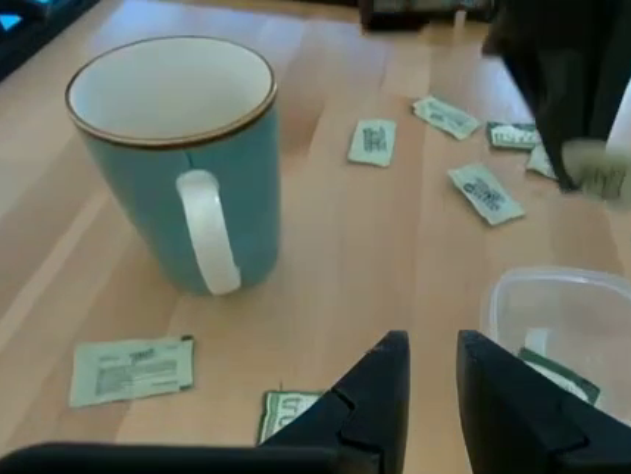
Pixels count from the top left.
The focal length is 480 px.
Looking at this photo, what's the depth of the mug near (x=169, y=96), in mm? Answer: 223 mm
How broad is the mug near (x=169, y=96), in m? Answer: 0.080 m
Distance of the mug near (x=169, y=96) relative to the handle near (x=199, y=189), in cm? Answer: 5.6 cm
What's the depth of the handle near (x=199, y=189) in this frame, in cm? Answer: 20.3 cm
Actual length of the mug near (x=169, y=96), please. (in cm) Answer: 13.5 cm
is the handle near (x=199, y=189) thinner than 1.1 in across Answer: yes
